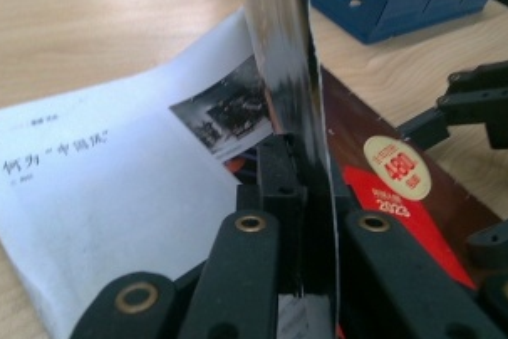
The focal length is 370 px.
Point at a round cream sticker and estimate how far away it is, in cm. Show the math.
Position in the image: (396, 161)
Opposite edges: (370, 137), (427, 194)
Size in the image = √((427 − 370)² + (194 − 137)²) = 81 px
Physical size ≈ 4.5 cm
Distance from the camera = focal length × physical size ÷ size in the image = 370 × 4.5 ÷ 81 = 20.6 cm
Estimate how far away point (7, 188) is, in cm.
18.2
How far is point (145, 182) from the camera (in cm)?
20.1
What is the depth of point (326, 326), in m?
0.077
